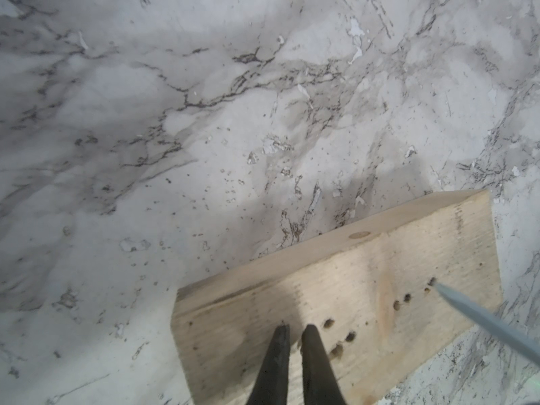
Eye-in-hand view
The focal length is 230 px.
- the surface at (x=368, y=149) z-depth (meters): 0.133
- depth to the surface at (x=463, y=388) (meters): 0.177
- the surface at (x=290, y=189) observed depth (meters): 0.119
